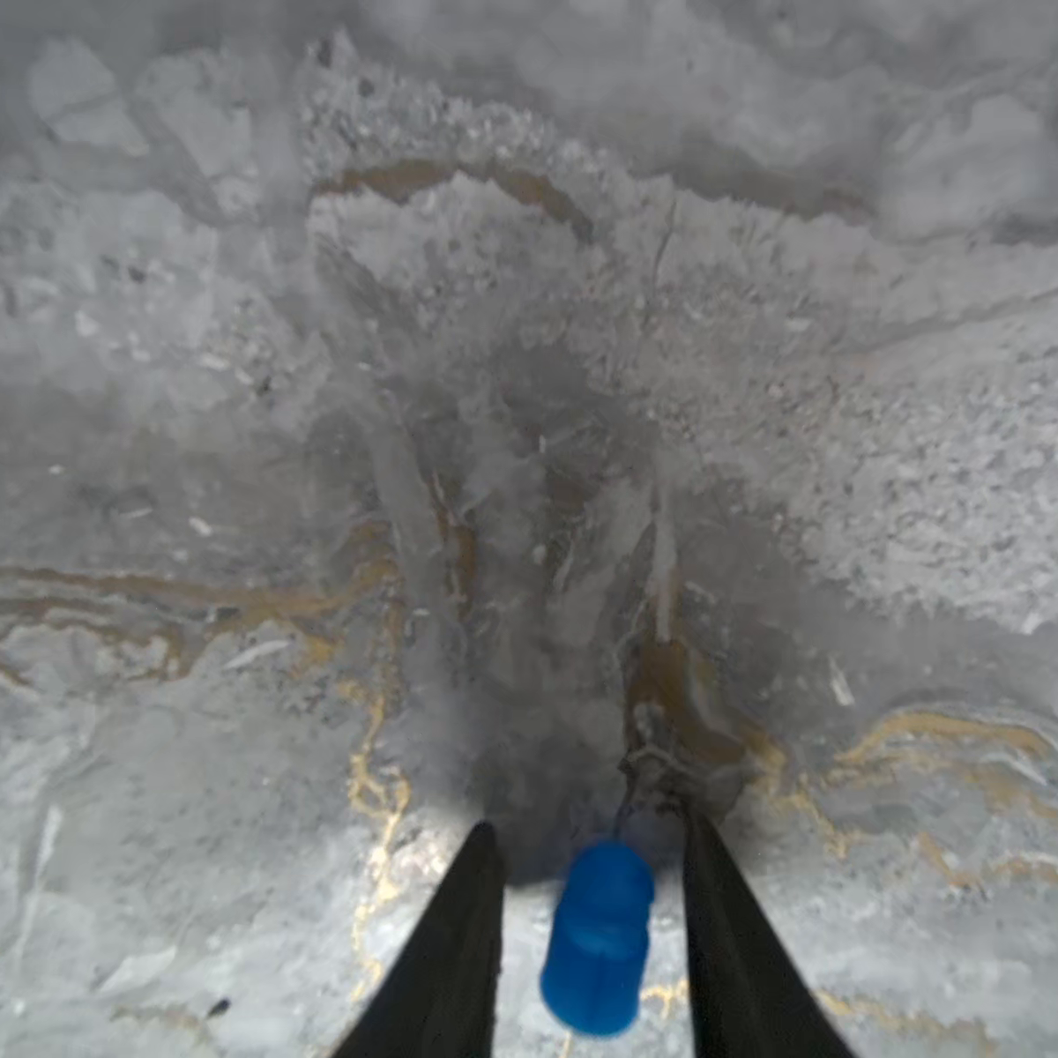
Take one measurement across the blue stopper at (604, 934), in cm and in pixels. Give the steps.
Physical size ≈ 1.4 cm
Endpoints: (551, 925), (650, 942)
Size in the image = √((650 − 551)² + (942 − 925)²) = 100 px
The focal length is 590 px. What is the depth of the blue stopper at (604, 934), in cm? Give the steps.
Depth = focal length × physical size ÷ size in the image = 590 × 1.4 ÷ 100 = 8.3 cm
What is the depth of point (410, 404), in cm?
8.8
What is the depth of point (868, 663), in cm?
9.4
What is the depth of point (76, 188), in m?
0.08
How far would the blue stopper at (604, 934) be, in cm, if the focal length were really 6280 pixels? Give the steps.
Depth = focal length × physical size ÷ size in the image = 6280 × 1.4 ÷ 100 = 87.9 cm
